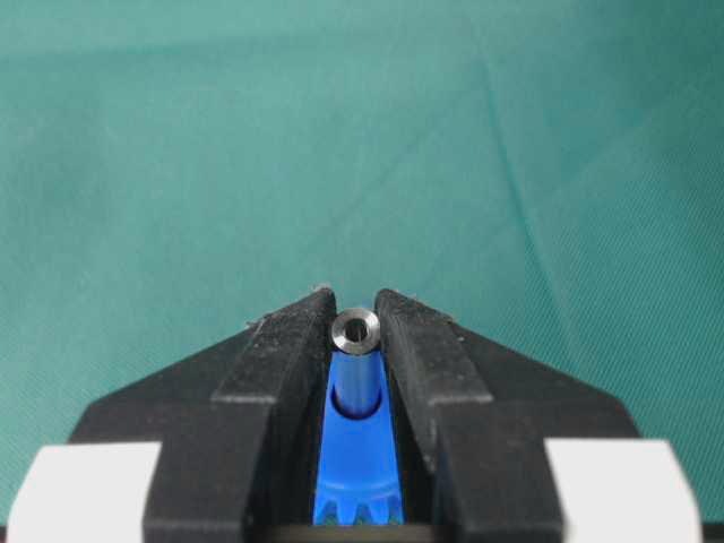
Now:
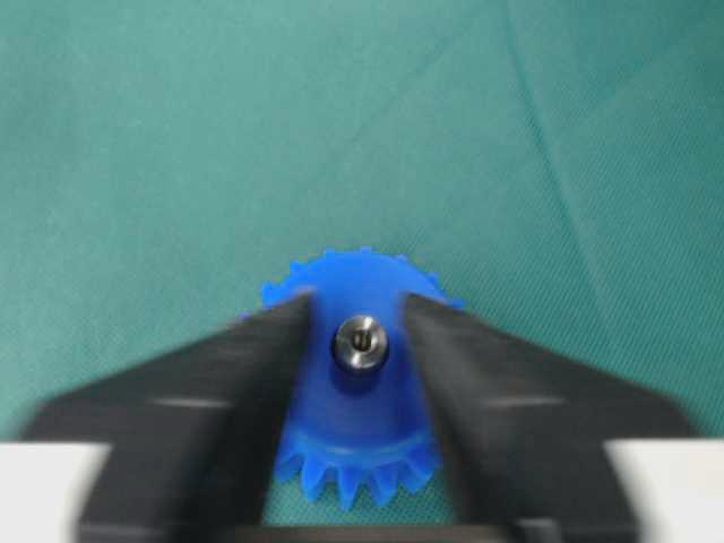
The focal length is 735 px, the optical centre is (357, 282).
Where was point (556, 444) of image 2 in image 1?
on the gripper
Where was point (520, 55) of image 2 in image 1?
[501, 133]
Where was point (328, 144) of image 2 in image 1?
[330, 212]
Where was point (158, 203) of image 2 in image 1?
[179, 264]
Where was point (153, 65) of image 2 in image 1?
[175, 141]
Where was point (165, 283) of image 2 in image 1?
[184, 336]
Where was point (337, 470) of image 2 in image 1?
[336, 503]
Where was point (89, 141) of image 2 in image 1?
[118, 210]
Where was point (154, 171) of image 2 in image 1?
[175, 236]
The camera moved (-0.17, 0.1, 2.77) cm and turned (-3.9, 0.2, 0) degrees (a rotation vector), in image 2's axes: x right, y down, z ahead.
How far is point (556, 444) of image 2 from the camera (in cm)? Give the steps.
In image 1: it moves with the camera, so can't triangulate
Depth ~ 7.9 cm
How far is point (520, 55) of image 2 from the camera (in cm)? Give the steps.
In image 1: (501, 133)
Lens distortion: small
Without the rotation = (501, 133) rotated by (3.9, -0.2, 0) degrees = (501, 80)
Disparity in y = 80 - 55 = 25 px
Pixels from centre = 80 - 282 = -202 px
Depth = (focal length * move down - pixels from centre * move ahead) / disparity = (735 * 0.1 - (-202) * 2.77) / 25 = (73.5 - (-559.54)) / 25 = 633.04 / 25 = 25.3 cm
